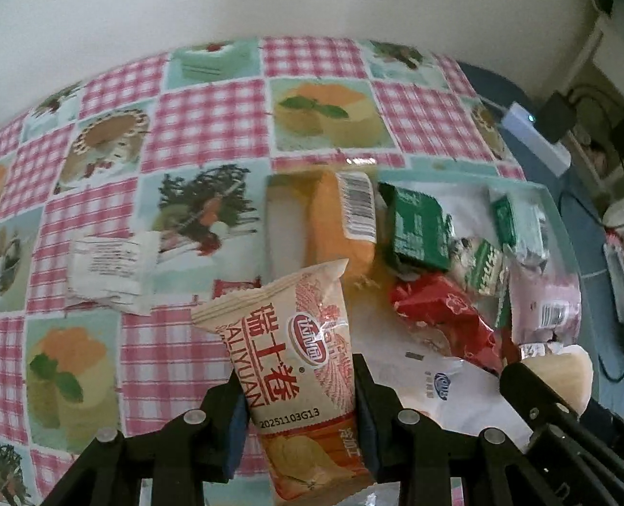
Quick check: how far is the spot at pixel (339, 194) from the spot at pixel (411, 85) in cm? -> 25.3
What depth does the camera see the spot at pixel (339, 194) at in cm? -> 17.8
Can you tell how far the spot at pixel (467, 61) is from the camera in cm? -> 38.7
